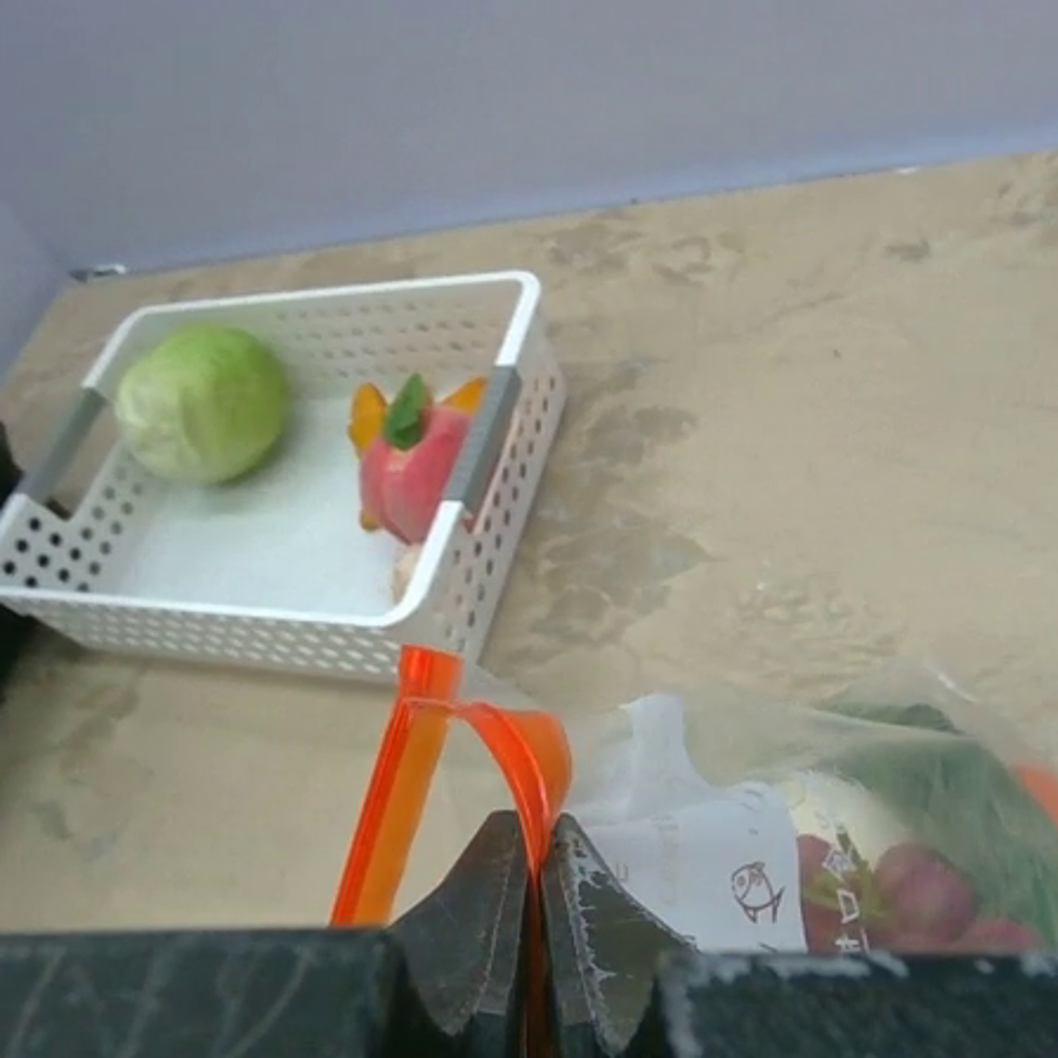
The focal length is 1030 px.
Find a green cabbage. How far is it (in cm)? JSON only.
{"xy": [201, 400], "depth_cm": 56.1}
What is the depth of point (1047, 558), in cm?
42.8
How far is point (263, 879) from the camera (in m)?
0.48
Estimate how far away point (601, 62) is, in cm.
60.3
